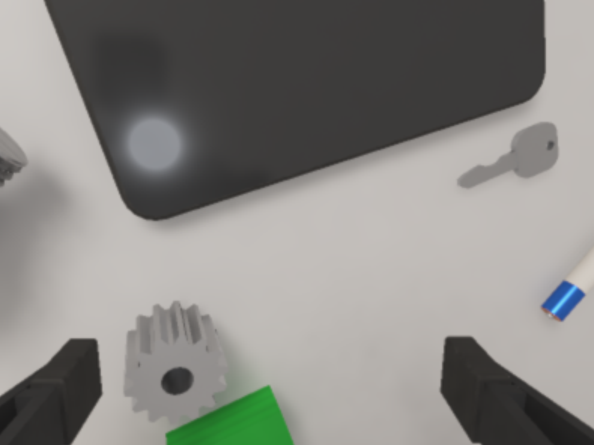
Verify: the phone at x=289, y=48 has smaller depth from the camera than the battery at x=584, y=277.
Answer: Yes
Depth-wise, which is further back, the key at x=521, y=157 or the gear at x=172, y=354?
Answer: The key
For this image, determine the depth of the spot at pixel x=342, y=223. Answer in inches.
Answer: 6.5 inches
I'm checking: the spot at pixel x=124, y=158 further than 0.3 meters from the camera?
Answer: No
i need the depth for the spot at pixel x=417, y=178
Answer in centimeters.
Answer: 16.9 centimeters
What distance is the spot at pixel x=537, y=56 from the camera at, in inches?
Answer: 6.3 inches
